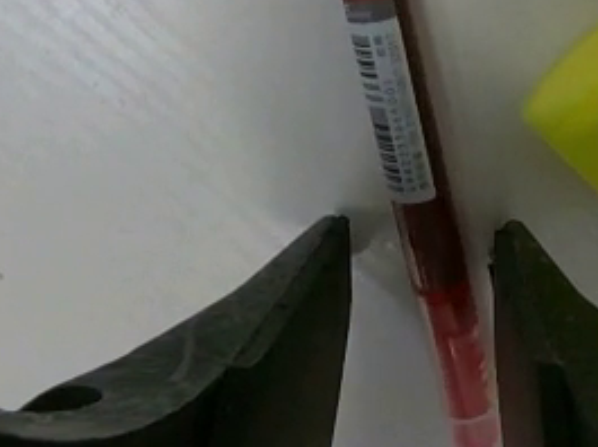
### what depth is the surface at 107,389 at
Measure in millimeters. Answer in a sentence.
The surface at 107,389 lies at roughly 84 millimeters from the camera.

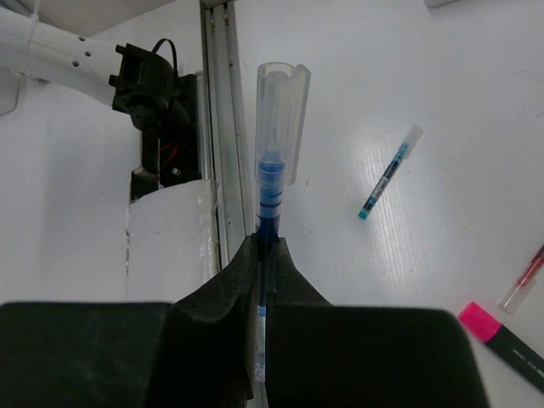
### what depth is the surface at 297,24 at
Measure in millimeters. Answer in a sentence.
The surface at 297,24 lies at roughly 550 millimeters from the camera.

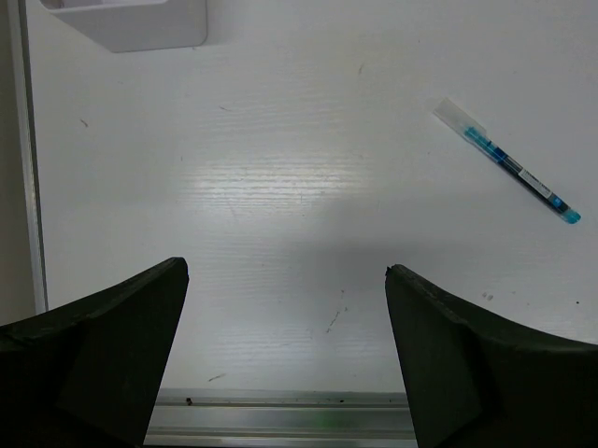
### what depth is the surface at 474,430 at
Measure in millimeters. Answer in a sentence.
The surface at 474,430 lies at roughly 75 millimeters from the camera.

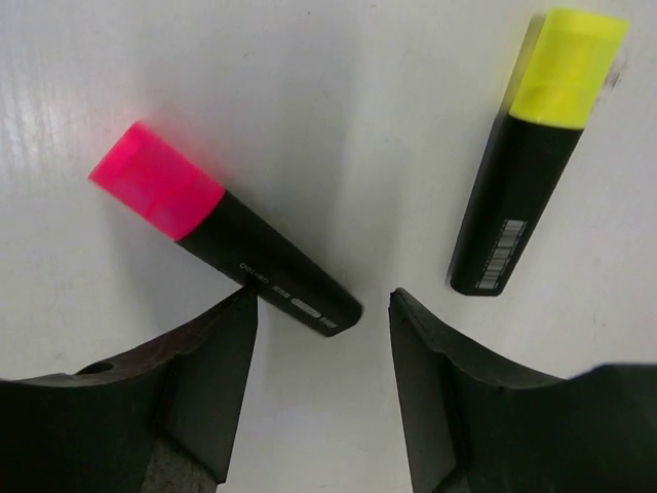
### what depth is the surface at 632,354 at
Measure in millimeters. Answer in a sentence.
The surface at 632,354 lies at roughly 223 millimeters from the camera.

